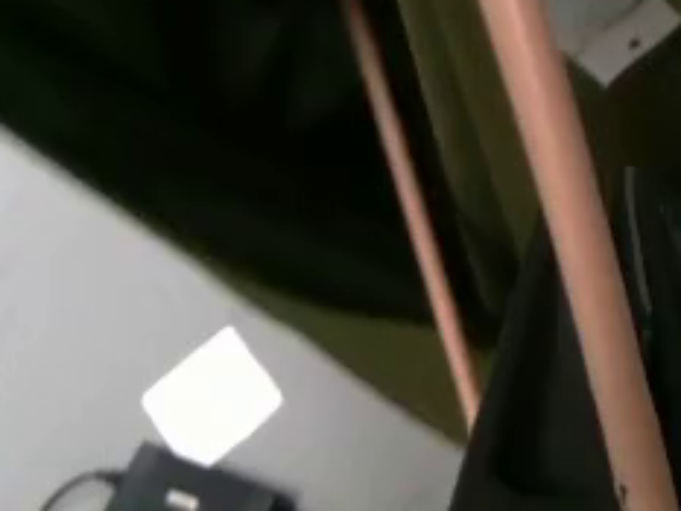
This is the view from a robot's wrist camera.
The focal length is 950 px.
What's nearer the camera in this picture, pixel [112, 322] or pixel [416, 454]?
pixel [416, 454]
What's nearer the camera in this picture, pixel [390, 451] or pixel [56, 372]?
pixel [390, 451]
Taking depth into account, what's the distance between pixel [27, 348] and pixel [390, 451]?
0.57 metres
